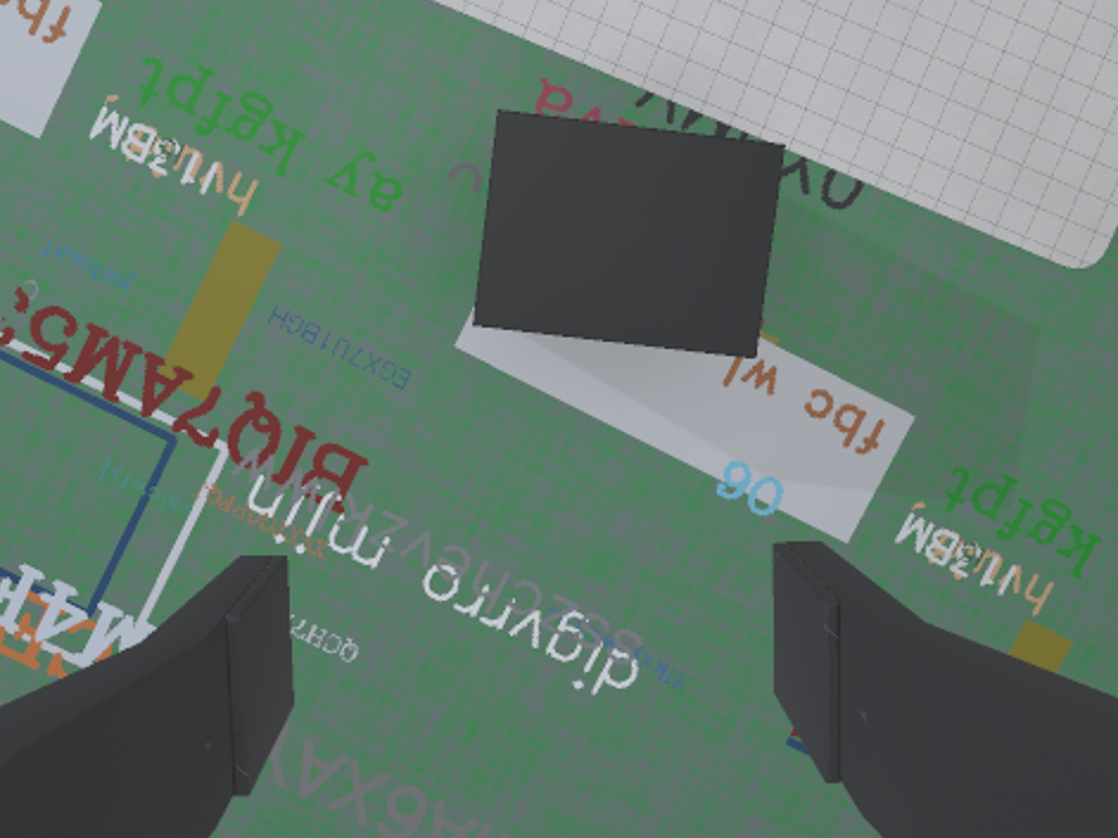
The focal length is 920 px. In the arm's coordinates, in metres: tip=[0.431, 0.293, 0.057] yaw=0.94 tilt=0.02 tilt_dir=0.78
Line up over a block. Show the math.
Block: at (627, 233)
Going straight down, the gripper lands at: (516, 415)
Error right in the image ≈ 0.025 m
Error up in the image ≈ 0.049 m
Image right, in the arm's axes = (cos(yaw), sin(yaw)) = (cos(0.94), sin(0.94)) = (0.590, 0.808)
Image up, in the arm's axes = (-sin(yaw), cos(yaw)) = (-0.808, 0.590)
Move = error right * image right + error up * image up = 0.025 * (0.590, 0.808) + 0.049 * (-0.808, 0.590) = (-0.025, 0.049) m
Goal = tip + move = (0.431, 0.293) + (-0.025, 0.049) = (0.406, 0.342) m
Distance to move = sqrt((-0.025)^2 + 0.049^2) = 0.055 m
Lined up before the move (within 0.02 m)? 0.055 >= 0.02, so no
